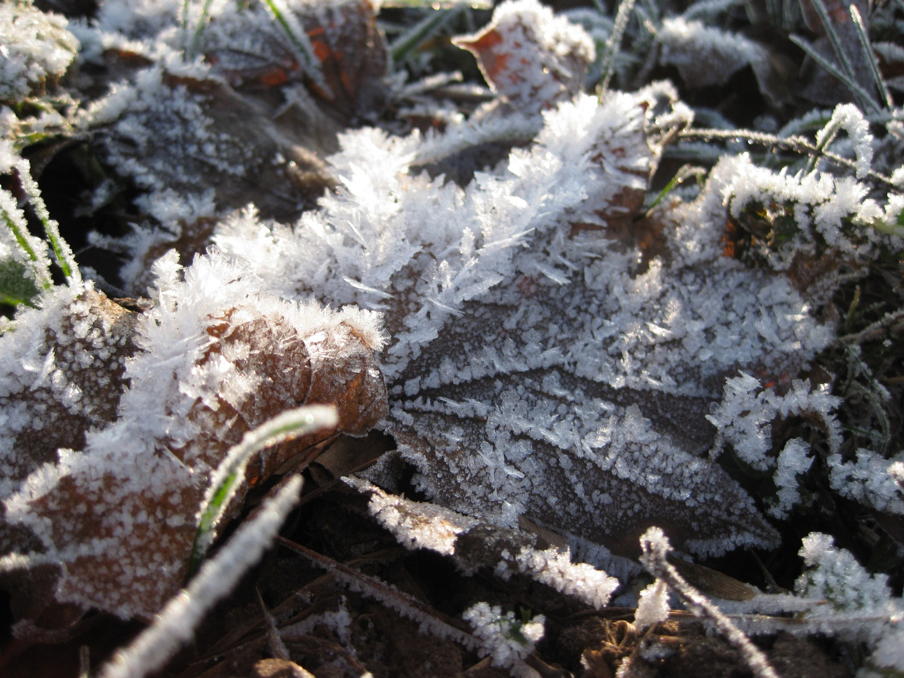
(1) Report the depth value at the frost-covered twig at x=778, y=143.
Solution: Roughly 11.5 centimetres.
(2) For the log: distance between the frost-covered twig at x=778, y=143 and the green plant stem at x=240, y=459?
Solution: 10.0 centimetres or so.
